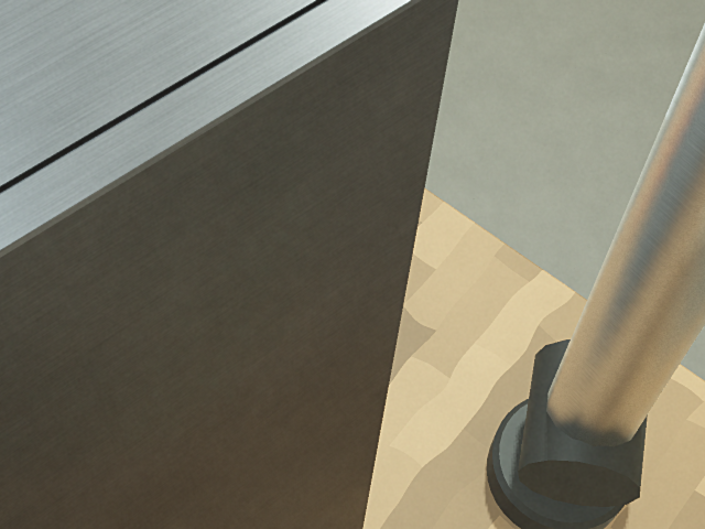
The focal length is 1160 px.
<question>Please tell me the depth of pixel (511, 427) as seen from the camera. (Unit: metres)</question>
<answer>0.784</answer>
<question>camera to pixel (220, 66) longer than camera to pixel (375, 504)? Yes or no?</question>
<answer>No.</answer>
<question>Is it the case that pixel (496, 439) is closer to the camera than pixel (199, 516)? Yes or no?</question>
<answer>No.</answer>
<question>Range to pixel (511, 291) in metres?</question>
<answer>0.874</answer>
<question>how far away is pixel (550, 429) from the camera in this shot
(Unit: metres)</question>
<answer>0.690</answer>
